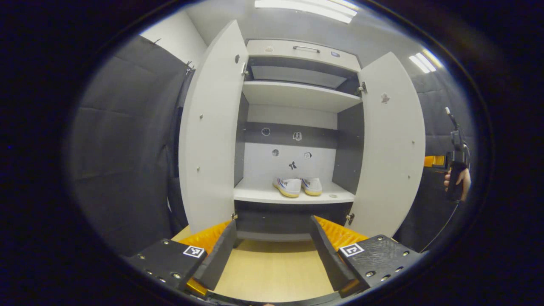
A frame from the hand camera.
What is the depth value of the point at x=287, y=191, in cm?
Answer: 49.0 cm
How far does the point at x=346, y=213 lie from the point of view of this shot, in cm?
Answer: 49.9 cm
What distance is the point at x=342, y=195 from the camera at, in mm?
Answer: 502 mm
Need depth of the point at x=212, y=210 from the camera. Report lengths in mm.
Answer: 275 mm
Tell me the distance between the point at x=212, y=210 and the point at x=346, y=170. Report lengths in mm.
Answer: 589 mm
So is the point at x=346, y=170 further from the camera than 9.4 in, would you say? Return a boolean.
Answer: true
